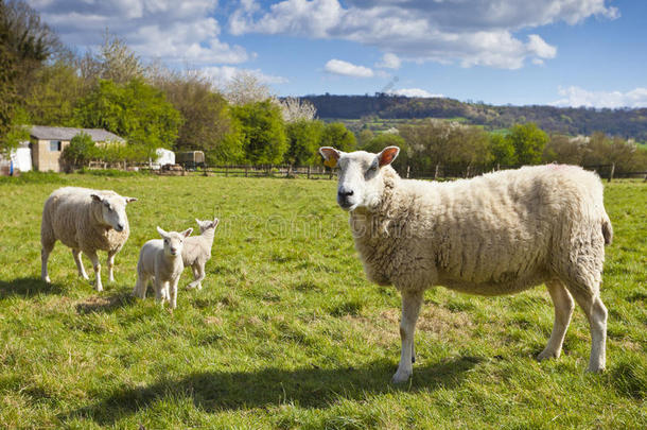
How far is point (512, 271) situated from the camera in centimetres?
403

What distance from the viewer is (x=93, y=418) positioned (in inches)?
133

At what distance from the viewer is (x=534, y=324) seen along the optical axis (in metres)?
5.07

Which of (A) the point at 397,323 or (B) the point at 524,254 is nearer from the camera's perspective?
(B) the point at 524,254

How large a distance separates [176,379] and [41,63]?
33.4 metres

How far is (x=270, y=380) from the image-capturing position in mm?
3973

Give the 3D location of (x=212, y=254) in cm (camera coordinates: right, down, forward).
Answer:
(-252, 89, 888)

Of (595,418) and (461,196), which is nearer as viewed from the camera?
(595,418)

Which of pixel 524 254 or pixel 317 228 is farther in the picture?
pixel 317 228

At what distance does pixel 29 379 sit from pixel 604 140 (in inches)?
2404

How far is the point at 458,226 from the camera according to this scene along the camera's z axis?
161 inches

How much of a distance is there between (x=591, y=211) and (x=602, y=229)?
1.16ft

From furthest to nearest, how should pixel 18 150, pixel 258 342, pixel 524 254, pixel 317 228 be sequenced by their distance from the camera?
pixel 18 150, pixel 317 228, pixel 258 342, pixel 524 254

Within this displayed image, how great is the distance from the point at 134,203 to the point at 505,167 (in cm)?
4419

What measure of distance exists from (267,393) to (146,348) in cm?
170

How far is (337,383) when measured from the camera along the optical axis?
3816mm

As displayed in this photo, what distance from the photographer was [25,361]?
13.5 feet

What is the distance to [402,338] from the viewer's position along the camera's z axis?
13.3 ft

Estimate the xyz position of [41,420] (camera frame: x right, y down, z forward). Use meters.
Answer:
(-2.38, 1.74, 3.31)

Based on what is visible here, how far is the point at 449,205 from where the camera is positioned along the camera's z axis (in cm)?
429

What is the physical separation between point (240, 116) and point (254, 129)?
119 inches

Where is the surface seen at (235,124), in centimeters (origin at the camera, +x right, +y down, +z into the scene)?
(-1270, -1309, 5678)

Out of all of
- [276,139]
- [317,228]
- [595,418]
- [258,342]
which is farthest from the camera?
[276,139]
